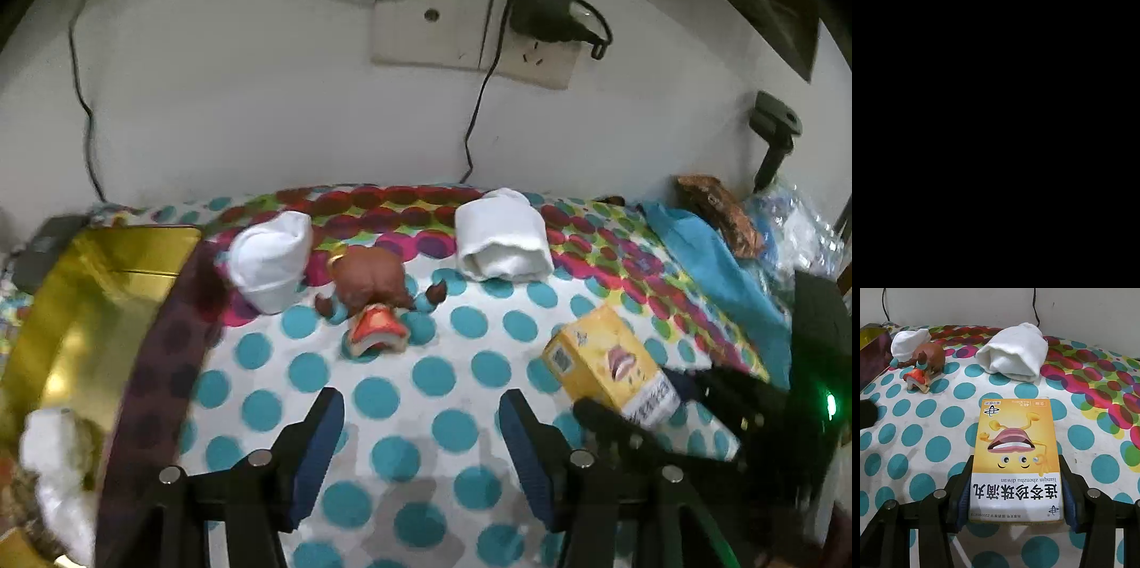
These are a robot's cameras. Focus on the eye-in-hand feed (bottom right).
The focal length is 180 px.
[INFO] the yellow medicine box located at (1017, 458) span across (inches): 2
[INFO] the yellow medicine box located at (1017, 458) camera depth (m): 0.10
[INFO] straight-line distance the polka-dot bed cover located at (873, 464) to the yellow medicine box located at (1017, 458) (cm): 14
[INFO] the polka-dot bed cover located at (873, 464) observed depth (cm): 12
